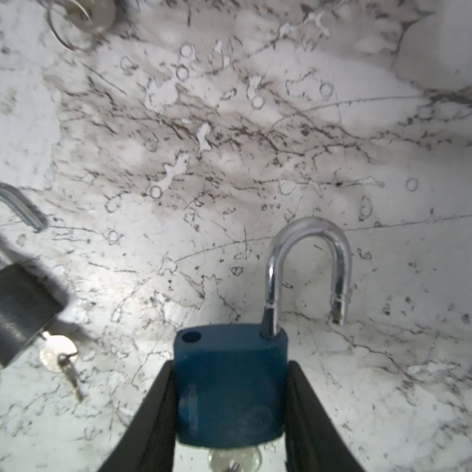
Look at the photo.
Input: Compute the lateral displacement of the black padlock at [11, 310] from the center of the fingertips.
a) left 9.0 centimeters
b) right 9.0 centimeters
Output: a)
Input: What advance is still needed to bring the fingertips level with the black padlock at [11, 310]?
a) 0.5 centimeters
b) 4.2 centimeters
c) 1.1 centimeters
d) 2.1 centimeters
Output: d)
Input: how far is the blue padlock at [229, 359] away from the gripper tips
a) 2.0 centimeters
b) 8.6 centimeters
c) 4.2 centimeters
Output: a)
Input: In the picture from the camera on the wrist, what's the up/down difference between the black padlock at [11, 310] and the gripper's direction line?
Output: up 1.0 centimeters
